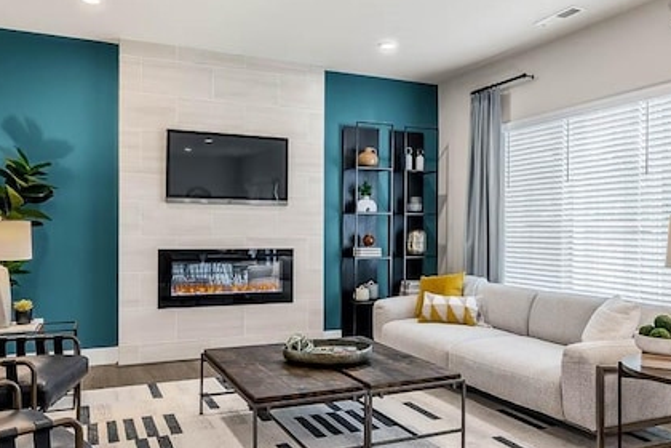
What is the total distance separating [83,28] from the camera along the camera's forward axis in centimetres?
478

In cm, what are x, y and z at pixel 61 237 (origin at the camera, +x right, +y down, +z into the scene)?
(-236, 12, 499)

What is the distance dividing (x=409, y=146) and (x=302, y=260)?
1807 millimetres

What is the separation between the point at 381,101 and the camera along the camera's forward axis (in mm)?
6406

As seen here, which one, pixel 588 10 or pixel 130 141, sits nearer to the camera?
pixel 588 10

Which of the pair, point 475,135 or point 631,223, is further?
point 475,135

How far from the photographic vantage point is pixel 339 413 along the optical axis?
12.1 ft

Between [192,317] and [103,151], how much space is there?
1.69 m

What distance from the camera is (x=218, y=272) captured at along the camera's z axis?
550cm

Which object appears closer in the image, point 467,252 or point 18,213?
point 18,213

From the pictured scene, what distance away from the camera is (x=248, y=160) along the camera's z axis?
18.4ft

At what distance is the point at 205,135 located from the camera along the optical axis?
5.42m

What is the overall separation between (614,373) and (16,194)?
4.24 m

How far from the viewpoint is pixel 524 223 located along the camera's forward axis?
5.38 metres

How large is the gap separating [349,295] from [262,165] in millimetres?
1652

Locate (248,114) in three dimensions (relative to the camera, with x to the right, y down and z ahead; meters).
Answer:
(-0.84, -1.06, 5.64)

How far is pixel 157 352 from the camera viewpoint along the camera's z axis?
17.2ft

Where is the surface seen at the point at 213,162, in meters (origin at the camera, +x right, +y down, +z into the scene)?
(-1.15, -0.58, 5.46)

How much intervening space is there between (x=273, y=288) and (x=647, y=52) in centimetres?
373

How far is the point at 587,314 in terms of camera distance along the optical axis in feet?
12.9

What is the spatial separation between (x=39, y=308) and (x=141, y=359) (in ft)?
3.14
